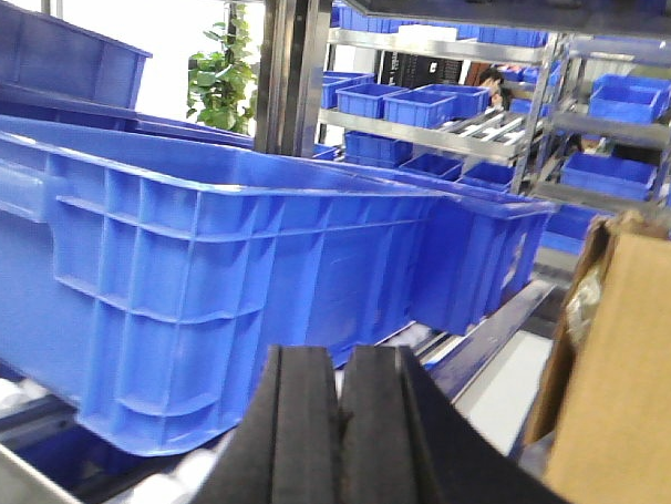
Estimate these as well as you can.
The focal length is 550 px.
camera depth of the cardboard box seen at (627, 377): 12 inches
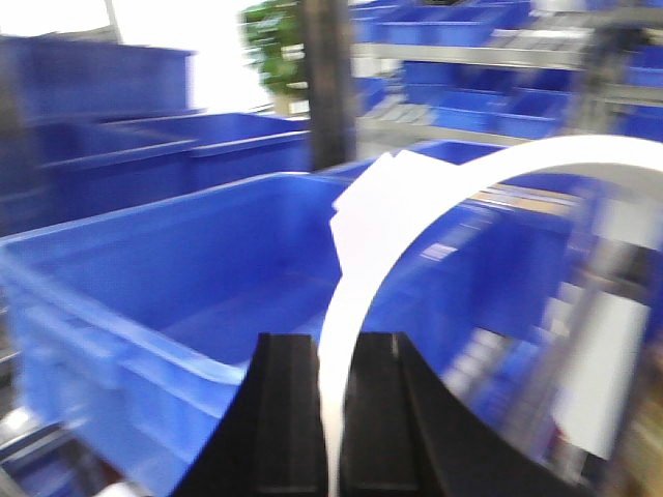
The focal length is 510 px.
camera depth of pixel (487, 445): 3 inches
